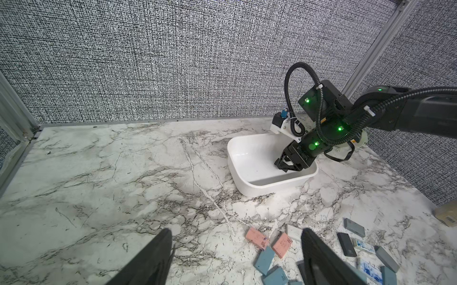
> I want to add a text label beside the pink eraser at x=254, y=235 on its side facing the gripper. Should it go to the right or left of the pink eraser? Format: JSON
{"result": "left"}
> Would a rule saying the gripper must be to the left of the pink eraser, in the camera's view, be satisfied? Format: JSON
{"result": "yes"}
